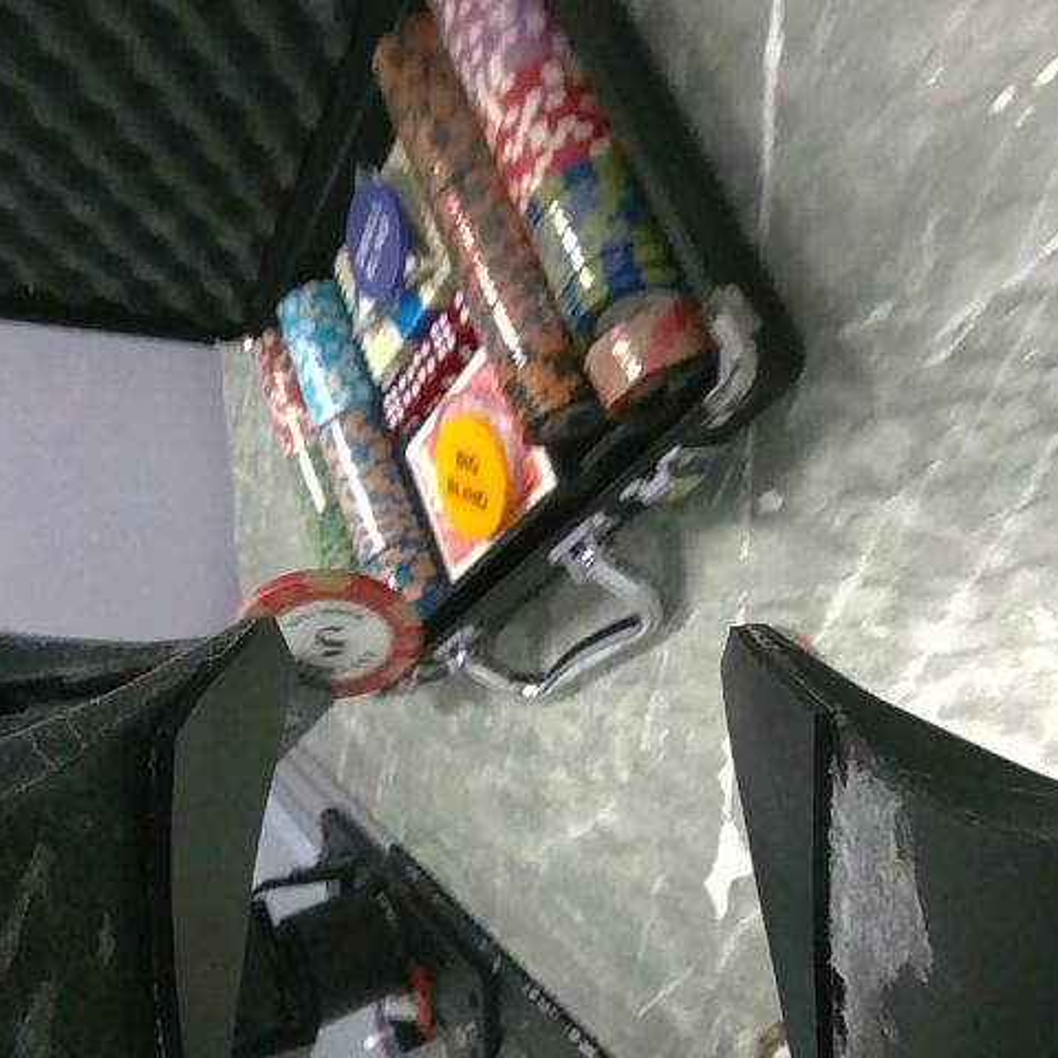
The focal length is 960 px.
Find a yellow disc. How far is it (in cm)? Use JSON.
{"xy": [468, 450], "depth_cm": 35.9}
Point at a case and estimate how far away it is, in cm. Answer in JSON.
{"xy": [73, 164], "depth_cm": 40.7}
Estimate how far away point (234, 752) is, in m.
0.123
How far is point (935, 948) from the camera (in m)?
0.069
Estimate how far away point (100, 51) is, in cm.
36.2
